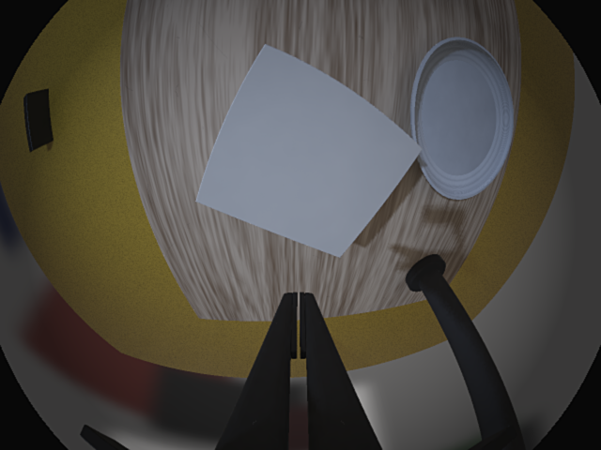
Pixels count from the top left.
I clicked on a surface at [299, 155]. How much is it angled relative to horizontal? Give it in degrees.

0 degrees.

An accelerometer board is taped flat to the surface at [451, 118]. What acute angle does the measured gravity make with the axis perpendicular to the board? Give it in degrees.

0 degrees.

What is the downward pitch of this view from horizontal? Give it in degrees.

56 degrees.

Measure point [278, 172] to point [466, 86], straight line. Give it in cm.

27 centimetres.

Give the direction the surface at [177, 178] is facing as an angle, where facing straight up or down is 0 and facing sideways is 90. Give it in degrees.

0 degrees.

